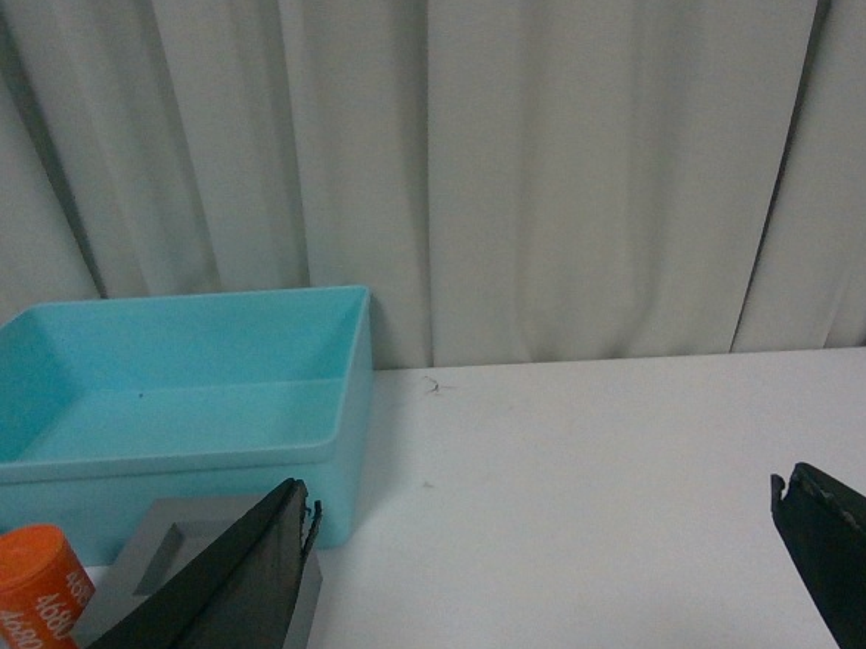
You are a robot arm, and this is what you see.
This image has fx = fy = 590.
For the TCP to aim directly at the orange cylinder, the required in-plane correction is 23.6 centimetres left and 19.6 centimetres down.
Moving straight along its axis, the tool tip reaches the level of the orange cylinder after 13.0 centimetres.
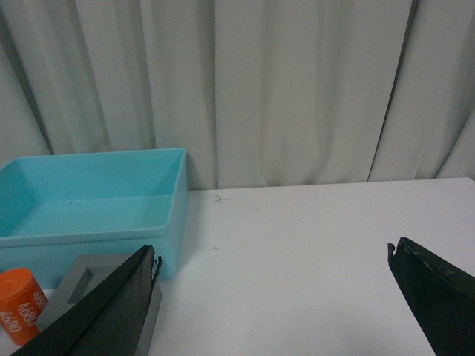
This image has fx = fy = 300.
For the TCP to aim directly at the orange cylinder, the required in-plane correction is 23.6 centimetres left and 19.6 centimetres down.
Moving straight along its axis, the tool tip reaches the level of the orange cylinder after 13.0 centimetres.
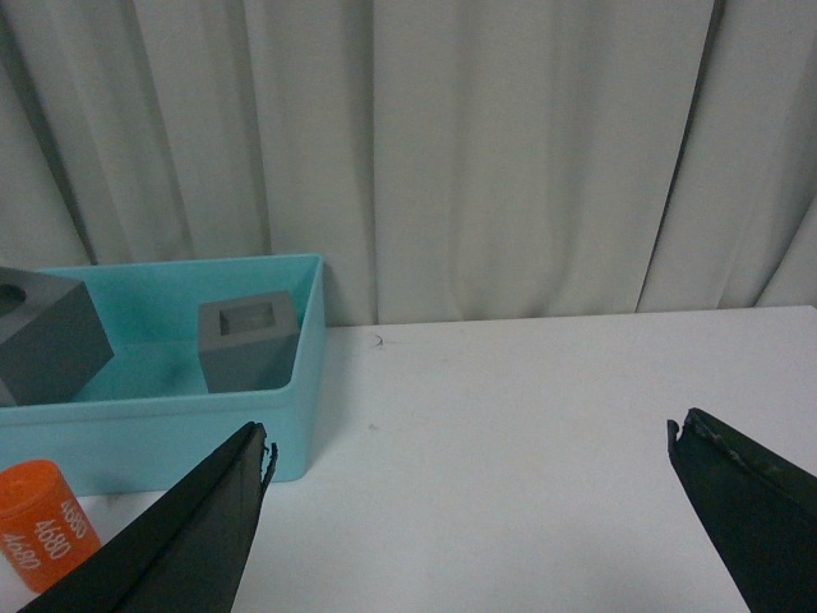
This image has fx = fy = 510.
For the TCP to aim directly at the box at x=125, y=433, the required in-plane correction is 21.5 centimetres left and 19.0 centimetres down.
Moving straight along its axis, the tool tip reaches the level of the orange cylinder after 12.7 centimetres.
